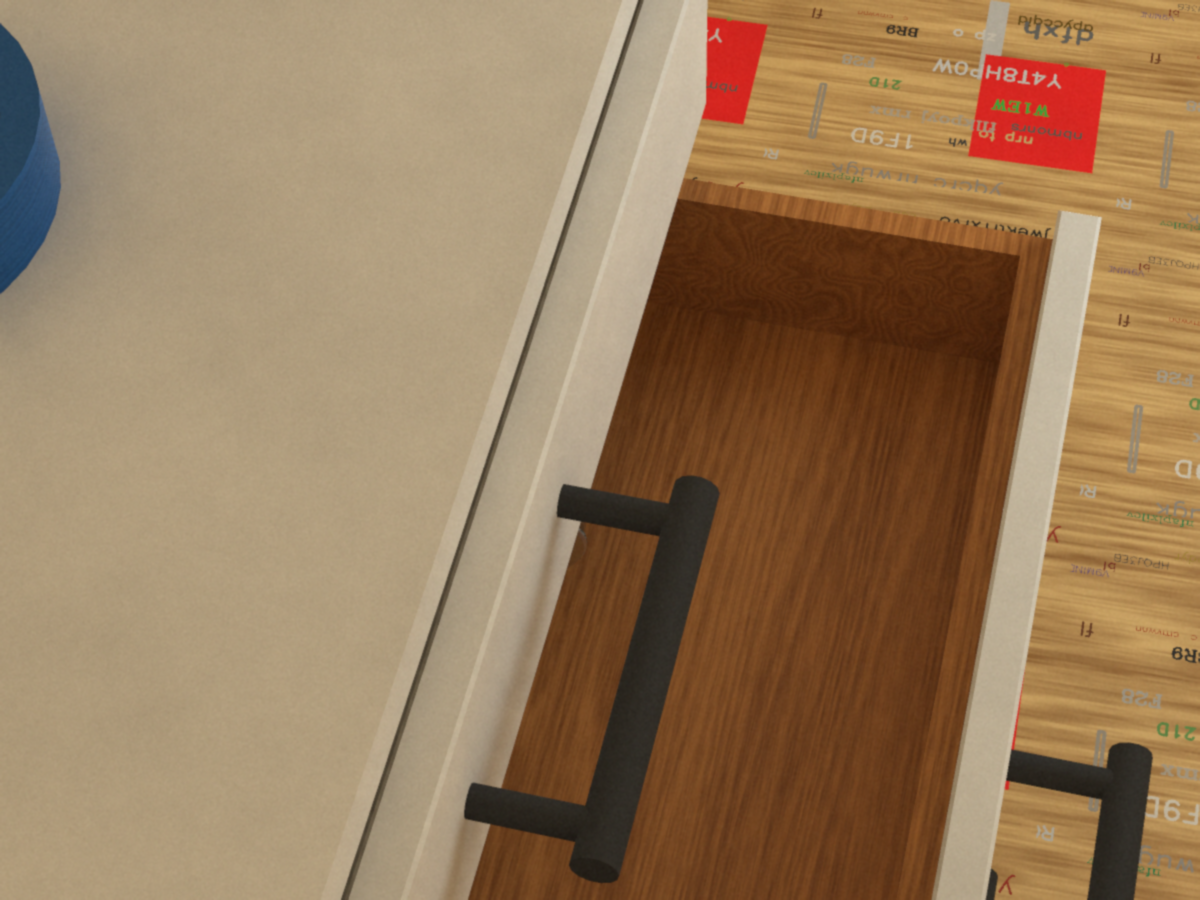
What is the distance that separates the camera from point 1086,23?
1.193 m

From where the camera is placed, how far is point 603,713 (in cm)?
68.5

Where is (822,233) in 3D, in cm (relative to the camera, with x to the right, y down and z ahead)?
(6.3, -6.1, 72.4)

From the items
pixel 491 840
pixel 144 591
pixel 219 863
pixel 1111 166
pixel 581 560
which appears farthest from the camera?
pixel 1111 166

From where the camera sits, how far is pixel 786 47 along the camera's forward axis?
1188 millimetres

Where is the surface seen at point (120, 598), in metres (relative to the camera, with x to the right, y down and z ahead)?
(-0.098, 0.030, 0.523)

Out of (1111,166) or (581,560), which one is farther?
(1111,166)

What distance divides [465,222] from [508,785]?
0.551 feet

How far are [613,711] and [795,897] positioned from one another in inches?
4.78

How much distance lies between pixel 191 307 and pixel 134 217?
0.101 ft

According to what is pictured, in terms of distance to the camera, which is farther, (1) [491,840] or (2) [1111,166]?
(2) [1111,166]

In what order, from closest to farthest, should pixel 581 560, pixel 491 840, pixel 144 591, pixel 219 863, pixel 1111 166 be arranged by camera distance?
pixel 219 863 → pixel 144 591 → pixel 491 840 → pixel 581 560 → pixel 1111 166

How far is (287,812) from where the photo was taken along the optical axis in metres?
0.493

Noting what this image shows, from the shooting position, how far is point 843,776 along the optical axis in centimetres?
67.2

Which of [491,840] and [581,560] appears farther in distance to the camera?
[581,560]

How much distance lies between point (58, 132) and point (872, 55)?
0.646 meters

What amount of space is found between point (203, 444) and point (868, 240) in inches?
9.66

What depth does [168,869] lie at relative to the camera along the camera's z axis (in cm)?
48.7

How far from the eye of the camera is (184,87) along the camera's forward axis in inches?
23.91

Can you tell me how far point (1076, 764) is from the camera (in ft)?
2.086

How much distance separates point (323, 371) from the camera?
0.556m

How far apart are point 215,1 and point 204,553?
16.2cm

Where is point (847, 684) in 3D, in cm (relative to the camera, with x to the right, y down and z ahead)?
(6.7, 6.3, 68.9)
